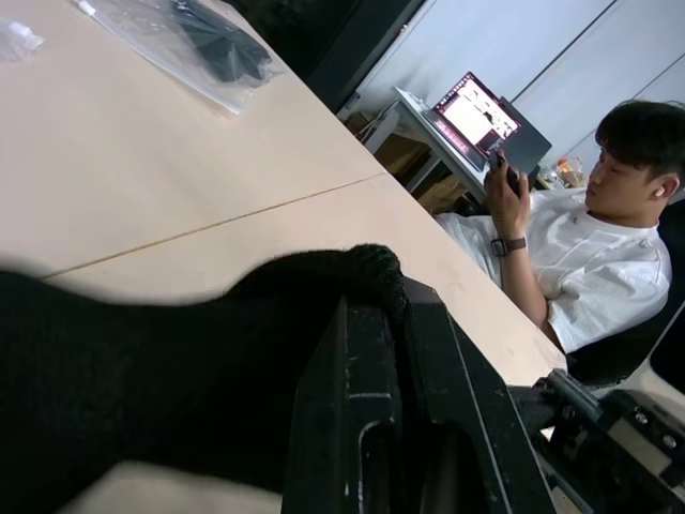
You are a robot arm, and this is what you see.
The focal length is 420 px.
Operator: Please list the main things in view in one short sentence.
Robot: The photo shows a light-coloured table, clear plastic bags, a seated person, a laptop on a desk, and black gripper parts.
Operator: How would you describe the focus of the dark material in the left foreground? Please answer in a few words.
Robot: Blurred and out of focus.
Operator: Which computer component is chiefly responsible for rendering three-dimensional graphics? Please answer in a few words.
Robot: The graphics processing unit.
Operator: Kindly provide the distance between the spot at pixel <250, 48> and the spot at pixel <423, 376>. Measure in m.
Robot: 0.592m
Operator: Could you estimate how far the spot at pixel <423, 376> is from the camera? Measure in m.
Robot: 0.064m
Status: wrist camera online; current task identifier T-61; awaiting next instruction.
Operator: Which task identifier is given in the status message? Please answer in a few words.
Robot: T-61
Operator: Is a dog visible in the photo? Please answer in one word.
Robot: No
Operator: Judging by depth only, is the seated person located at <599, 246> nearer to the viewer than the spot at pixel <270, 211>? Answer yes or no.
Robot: no
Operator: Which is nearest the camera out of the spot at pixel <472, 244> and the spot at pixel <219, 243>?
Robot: the spot at pixel <219, 243>
